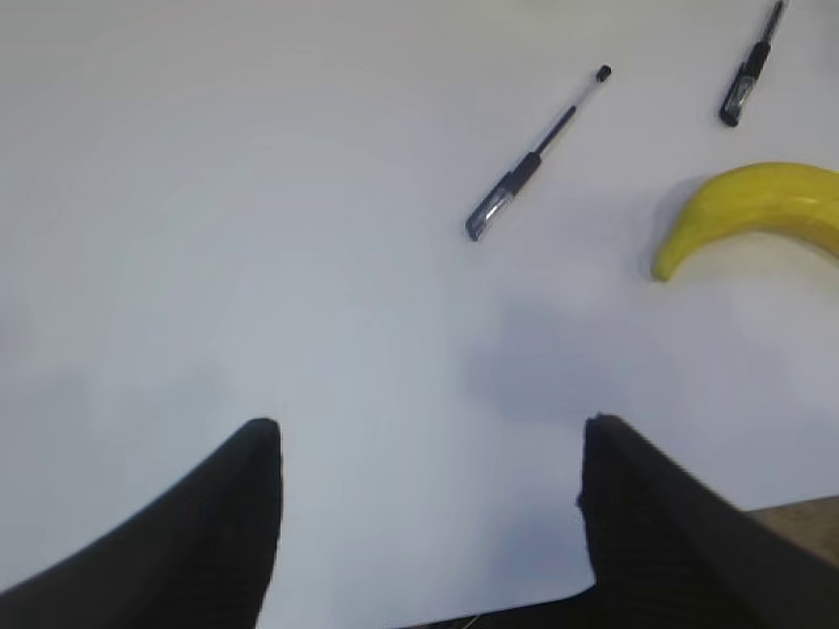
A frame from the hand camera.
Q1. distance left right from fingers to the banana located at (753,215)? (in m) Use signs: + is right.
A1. 0.182

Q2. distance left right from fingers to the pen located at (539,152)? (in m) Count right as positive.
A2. 0.069

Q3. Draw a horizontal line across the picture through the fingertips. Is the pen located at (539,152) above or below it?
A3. above

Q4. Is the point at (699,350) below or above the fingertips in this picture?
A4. above

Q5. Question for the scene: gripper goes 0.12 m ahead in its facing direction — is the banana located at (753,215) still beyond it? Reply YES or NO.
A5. YES

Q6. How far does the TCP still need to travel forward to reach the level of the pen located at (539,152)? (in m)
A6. 0.303

